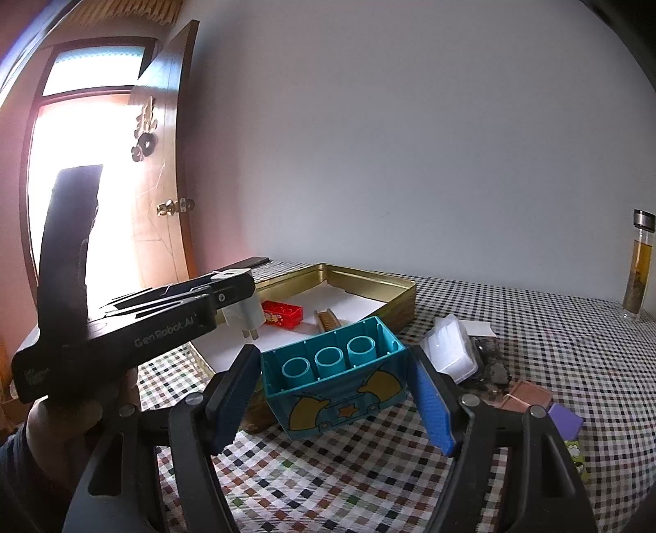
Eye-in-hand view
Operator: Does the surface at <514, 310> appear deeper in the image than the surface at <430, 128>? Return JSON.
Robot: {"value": false}
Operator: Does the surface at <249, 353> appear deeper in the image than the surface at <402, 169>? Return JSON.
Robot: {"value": false}
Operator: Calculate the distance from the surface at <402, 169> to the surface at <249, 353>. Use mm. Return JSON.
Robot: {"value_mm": 506}
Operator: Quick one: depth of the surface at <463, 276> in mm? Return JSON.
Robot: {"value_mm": 484}
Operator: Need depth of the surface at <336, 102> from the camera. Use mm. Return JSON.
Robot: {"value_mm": 504}
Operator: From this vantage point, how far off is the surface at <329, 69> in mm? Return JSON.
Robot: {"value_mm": 477}
